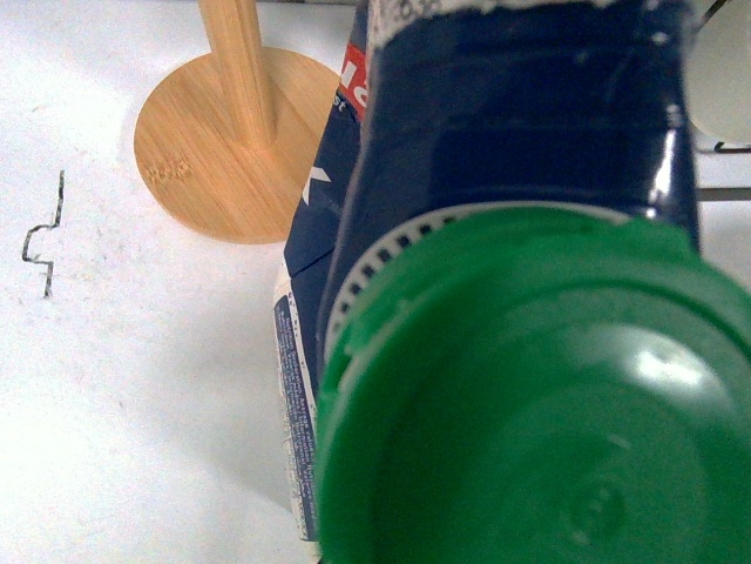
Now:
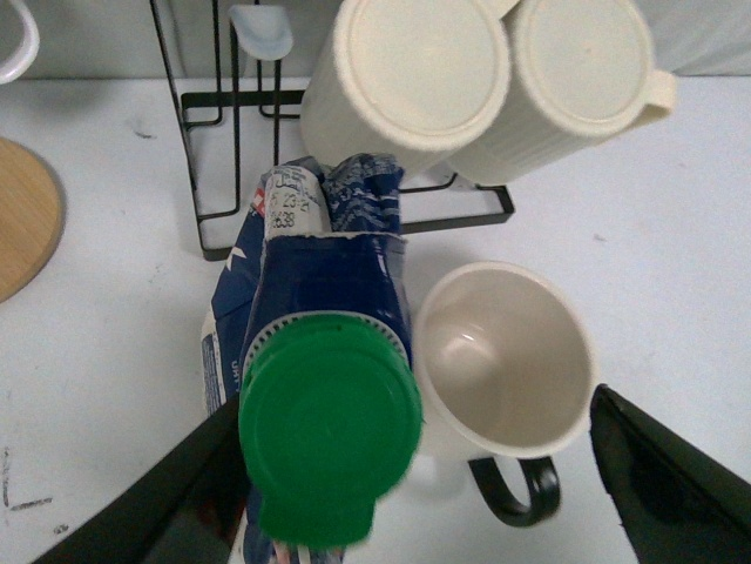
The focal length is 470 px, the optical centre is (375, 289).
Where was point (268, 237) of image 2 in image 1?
moved
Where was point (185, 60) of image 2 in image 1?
out of view
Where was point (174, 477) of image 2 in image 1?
on the gripper
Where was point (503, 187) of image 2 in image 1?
out of view
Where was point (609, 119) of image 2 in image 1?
out of view
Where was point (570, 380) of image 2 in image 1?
out of view
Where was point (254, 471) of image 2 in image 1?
on the gripper
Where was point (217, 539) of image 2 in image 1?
on the gripper
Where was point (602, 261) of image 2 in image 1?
out of view
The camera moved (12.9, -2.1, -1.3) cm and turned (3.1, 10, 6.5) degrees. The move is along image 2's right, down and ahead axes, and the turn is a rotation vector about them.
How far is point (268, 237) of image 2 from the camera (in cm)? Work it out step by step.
In image 1: it moved, so can't triangulate
Depth by eye ≈ 9.3 cm
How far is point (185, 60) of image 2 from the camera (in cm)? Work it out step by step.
In image 1: out of view, so can't triangulate
Depth by eye ≈ 32.7 cm
